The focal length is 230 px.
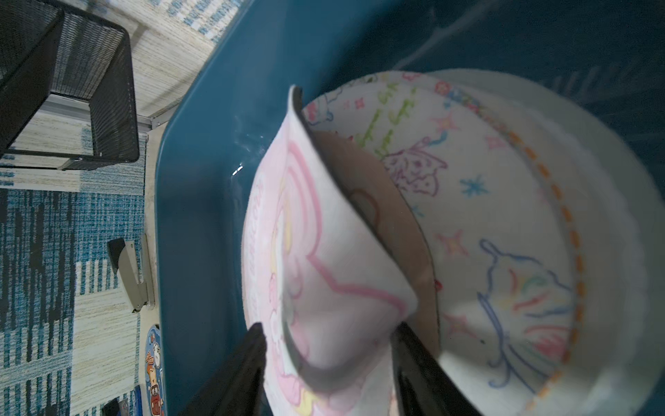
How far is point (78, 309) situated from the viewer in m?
0.521

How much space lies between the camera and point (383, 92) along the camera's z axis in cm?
11.4

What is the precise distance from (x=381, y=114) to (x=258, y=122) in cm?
11.7

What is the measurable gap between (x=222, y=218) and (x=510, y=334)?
23.4 cm

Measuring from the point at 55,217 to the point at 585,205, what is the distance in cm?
77.1

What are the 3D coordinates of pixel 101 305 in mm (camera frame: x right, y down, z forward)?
(-534, 217, 548)

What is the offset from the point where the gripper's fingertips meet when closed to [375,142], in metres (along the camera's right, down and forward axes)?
(0.023, -0.080, 0.020)

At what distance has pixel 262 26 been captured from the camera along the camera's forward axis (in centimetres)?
11.9

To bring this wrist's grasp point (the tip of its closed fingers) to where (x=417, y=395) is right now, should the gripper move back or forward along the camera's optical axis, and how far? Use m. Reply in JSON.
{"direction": "back", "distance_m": 0.025}

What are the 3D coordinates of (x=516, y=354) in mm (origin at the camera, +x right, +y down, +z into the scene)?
(66, 49, 82)

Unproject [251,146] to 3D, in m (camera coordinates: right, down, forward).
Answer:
(-0.072, -0.053, 0.219)

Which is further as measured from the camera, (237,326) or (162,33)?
(162,33)

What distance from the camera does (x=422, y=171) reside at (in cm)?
10.1

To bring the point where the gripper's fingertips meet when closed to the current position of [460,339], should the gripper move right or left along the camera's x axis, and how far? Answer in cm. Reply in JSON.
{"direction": "right", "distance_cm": 5.1}

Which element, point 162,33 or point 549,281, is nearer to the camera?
point 549,281

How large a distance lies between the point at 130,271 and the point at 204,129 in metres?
0.443

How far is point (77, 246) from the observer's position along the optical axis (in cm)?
51.2

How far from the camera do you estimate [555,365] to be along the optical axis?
78mm

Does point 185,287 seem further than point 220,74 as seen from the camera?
Yes

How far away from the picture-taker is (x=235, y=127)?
0.195 metres

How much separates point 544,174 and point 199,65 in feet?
1.212

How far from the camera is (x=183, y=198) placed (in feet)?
0.710

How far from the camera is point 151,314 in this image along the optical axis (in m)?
0.480

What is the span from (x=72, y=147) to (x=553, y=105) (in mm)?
759

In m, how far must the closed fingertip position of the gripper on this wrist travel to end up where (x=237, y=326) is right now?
0.168

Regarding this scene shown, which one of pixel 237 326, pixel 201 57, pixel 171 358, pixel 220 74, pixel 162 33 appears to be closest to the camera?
pixel 220 74

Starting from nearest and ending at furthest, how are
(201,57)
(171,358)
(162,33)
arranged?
1. (171,358)
2. (162,33)
3. (201,57)
